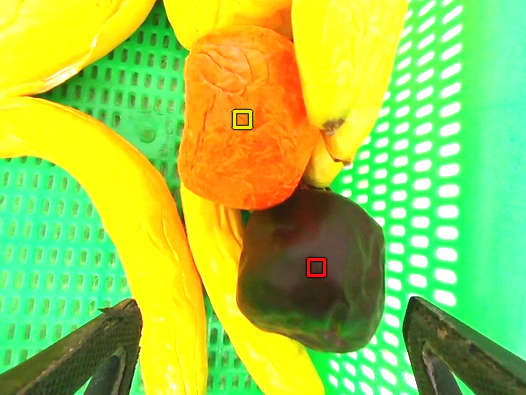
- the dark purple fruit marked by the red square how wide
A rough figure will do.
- About 52 mm.
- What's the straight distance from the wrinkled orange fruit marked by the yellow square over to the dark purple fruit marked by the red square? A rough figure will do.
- About 53 mm.
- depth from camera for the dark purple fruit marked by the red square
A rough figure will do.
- About 105 mm.
